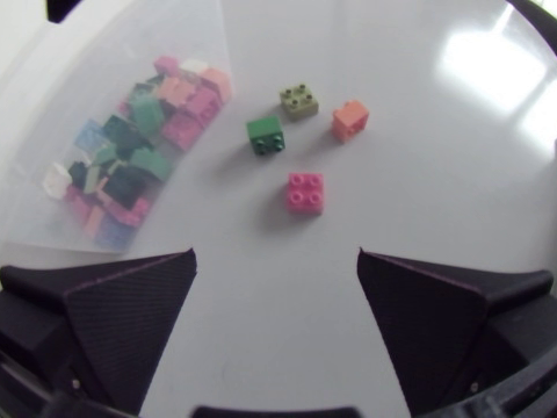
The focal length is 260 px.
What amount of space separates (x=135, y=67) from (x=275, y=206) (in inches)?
6.67

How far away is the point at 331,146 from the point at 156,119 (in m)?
0.168

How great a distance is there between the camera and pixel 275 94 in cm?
28.1

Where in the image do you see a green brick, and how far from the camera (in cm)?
(267, 135), 23.1 cm

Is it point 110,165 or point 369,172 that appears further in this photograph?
point 369,172

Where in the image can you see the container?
(1, 151)

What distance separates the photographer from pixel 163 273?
0.262 ft

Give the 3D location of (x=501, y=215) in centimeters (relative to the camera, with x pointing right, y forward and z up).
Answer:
(24.8, 21.4, -1.3)

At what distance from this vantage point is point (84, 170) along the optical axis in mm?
152

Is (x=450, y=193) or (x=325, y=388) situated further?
(x=450, y=193)

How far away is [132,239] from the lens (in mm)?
248

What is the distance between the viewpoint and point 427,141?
0.810 feet

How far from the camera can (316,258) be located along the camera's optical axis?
22.9cm

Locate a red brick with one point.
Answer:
(305, 193)

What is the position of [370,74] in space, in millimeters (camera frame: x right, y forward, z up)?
(114, 277, 162)

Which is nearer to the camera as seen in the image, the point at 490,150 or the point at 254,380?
the point at 254,380

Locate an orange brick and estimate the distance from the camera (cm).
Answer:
(348, 119), 22.8 cm

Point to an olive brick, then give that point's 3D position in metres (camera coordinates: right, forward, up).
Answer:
(298, 101), at (0.021, 0.248, 0.108)

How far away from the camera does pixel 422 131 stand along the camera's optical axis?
250mm

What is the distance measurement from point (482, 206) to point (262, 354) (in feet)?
0.871

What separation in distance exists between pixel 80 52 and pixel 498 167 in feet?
2.446

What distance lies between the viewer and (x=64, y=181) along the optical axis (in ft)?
0.462
